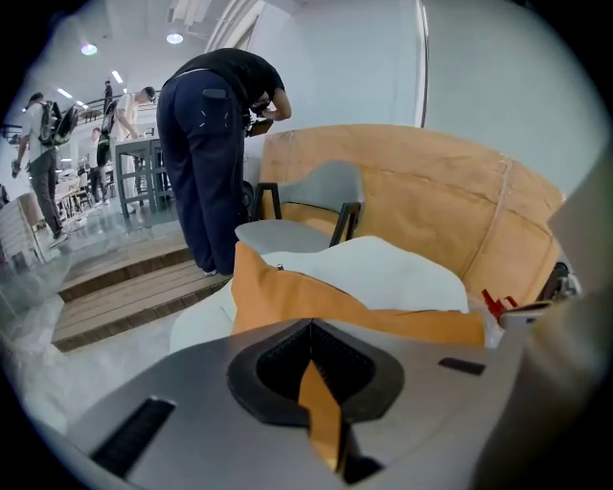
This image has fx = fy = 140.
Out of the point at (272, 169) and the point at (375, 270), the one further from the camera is the point at (272, 169).
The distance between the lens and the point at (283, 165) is 101.7 centimeters.
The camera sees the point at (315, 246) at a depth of 59.2 centimeters.
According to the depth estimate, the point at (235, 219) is 64.0 centimeters from the camera.
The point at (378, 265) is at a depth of 31.9 centimeters.
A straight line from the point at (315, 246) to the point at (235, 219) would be 40.2 centimeters long.
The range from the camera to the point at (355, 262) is 32.9 centimeters.
